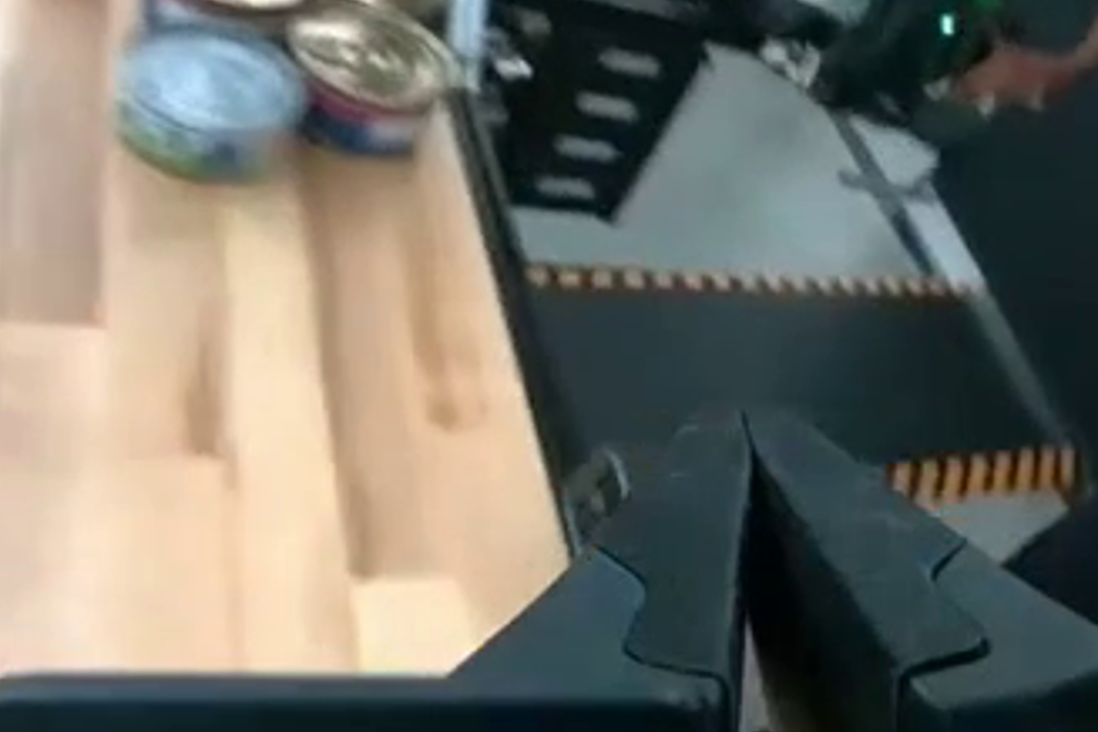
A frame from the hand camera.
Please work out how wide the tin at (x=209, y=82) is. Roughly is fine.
3 in

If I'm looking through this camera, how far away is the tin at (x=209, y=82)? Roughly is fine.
20 in

